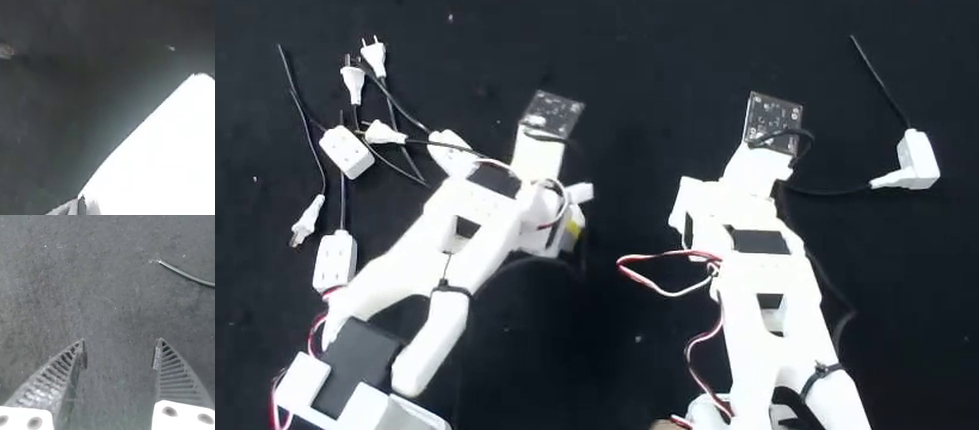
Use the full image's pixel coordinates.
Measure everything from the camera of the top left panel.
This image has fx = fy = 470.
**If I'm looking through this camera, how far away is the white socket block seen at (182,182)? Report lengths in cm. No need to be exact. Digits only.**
11

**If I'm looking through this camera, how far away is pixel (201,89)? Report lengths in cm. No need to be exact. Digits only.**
11

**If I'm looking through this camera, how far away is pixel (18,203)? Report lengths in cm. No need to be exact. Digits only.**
13

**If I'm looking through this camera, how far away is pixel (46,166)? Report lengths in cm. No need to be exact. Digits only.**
13

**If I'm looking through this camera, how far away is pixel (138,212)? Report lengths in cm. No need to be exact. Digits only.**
11

